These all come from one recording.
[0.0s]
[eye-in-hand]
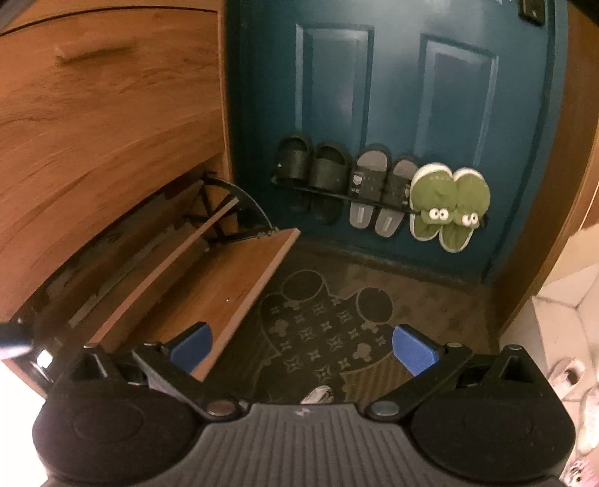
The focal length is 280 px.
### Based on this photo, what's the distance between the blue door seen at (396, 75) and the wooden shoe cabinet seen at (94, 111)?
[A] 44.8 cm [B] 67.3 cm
[B]

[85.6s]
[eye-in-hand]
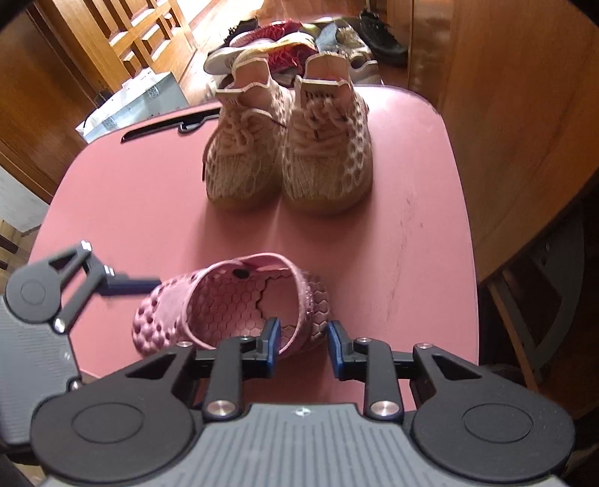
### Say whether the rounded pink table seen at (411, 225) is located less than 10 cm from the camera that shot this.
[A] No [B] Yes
[A]

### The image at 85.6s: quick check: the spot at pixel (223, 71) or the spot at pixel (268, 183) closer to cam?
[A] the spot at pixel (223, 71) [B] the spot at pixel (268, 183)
[B]

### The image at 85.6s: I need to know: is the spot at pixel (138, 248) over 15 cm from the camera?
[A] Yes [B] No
[A]

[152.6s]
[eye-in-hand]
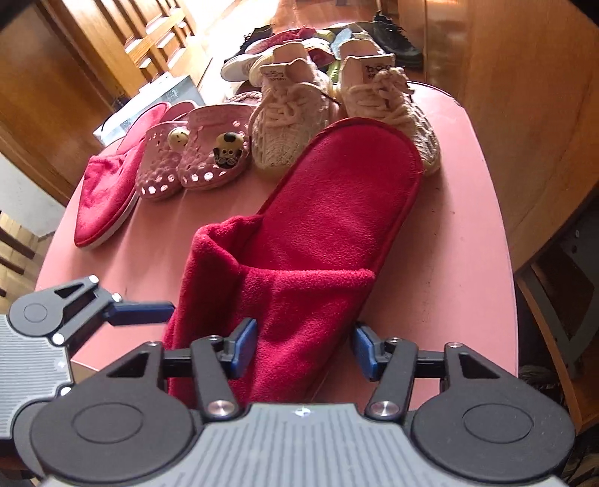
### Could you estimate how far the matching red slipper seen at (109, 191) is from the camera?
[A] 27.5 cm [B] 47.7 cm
[A]

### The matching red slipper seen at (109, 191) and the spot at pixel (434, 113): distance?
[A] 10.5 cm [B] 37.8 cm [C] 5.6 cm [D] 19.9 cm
[B]

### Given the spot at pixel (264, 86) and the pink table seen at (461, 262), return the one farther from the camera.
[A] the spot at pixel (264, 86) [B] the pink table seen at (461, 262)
[A]

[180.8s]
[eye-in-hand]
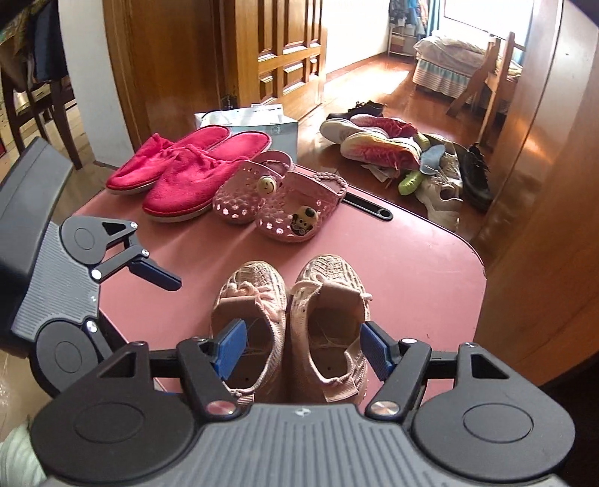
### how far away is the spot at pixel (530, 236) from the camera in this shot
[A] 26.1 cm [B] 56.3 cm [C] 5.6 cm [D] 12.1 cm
[A]

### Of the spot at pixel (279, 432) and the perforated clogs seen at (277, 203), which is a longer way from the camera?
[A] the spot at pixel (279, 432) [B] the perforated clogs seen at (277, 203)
[B]

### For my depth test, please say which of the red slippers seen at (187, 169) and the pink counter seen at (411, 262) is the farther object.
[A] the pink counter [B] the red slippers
[B]

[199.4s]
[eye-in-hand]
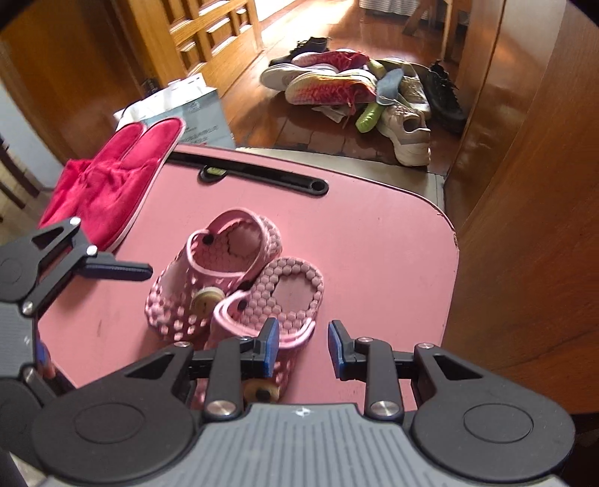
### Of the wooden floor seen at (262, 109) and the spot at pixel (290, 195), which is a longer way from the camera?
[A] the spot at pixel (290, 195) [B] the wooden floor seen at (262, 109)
[B]

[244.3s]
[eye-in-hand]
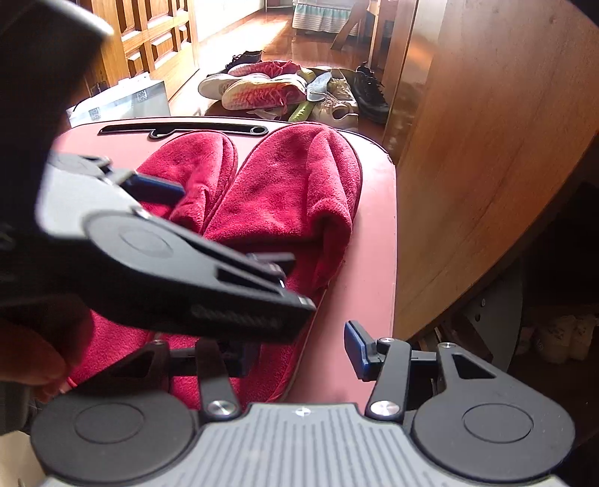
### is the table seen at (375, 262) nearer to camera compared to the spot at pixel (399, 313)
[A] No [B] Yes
[B]

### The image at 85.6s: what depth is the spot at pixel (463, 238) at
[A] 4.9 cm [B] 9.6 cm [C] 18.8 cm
[C]

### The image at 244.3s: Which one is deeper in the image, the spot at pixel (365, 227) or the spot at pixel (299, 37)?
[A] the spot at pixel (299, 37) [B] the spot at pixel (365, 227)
[A]

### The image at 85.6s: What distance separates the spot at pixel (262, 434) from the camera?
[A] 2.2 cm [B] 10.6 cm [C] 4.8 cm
[C]

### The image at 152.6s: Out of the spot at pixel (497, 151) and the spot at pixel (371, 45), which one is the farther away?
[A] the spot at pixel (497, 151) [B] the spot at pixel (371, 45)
[A]

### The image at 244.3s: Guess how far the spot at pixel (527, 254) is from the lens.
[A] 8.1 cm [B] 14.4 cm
[B]

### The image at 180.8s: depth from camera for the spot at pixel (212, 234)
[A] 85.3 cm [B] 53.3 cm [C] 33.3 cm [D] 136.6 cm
[C]

